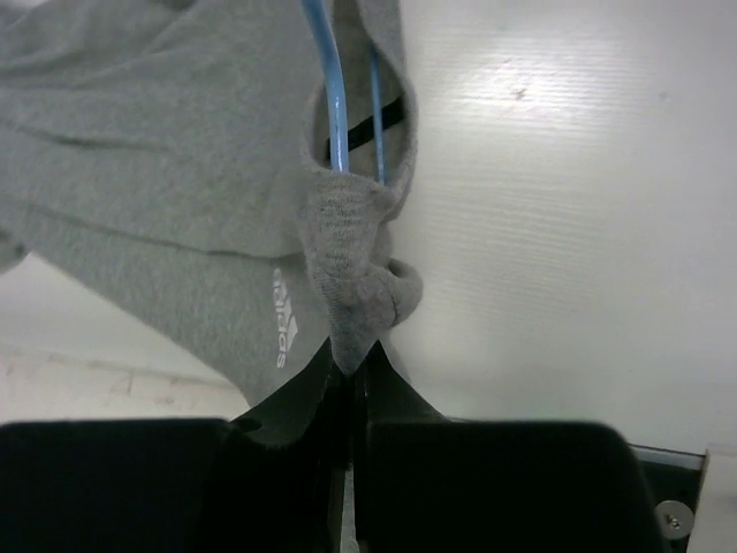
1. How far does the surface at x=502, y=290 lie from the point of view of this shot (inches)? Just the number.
13.0
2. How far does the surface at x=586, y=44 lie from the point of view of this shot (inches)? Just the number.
11.8
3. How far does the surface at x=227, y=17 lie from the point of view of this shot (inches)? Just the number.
12.3
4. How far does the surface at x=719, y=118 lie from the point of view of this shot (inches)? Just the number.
11.7
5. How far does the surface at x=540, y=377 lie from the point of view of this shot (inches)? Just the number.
13.1
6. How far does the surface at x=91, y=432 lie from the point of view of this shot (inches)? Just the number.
1.3
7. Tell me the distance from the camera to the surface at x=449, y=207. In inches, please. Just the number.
12.9
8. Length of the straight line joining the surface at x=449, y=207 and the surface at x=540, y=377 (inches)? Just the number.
5.5
